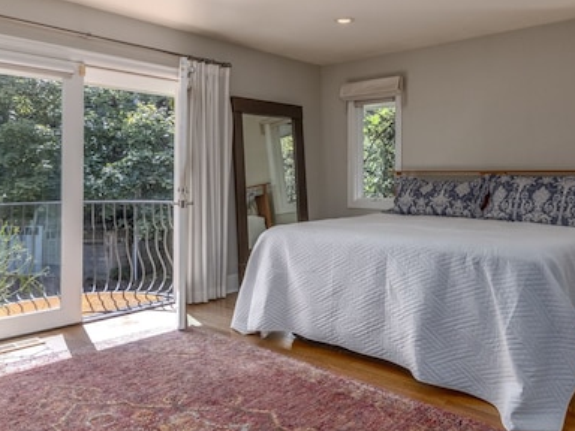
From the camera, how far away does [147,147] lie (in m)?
4.81

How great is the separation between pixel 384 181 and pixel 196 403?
328 centimetres

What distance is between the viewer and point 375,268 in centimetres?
279

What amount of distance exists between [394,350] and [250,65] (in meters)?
3.21

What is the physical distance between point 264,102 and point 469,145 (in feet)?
6.66

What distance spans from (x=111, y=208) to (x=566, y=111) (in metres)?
3.97

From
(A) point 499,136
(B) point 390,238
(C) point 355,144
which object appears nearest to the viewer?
(B) point 390,238

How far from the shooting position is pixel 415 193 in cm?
430

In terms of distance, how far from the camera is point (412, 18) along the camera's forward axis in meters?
3.75

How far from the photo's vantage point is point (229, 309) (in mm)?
4167

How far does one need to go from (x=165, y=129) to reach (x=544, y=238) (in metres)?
3.40

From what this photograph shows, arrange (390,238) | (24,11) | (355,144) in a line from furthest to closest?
(355,144) → (24,11) → (390,238)

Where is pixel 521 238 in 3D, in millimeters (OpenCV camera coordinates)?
(1318, 128, 2666)

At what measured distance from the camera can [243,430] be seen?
2161mm

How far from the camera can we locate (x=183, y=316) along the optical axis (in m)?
3.63

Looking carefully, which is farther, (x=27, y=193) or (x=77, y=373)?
(x=27, y=193)

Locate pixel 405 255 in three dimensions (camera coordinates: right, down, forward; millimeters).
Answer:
(642, 210, 2637)

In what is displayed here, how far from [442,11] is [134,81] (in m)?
2.52

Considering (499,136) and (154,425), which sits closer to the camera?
(154,425)

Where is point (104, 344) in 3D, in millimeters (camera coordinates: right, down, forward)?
(-1160, 815, 3353)

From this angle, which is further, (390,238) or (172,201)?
(172,201)

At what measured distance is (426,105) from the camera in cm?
461

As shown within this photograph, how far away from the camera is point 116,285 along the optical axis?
482 centimetres
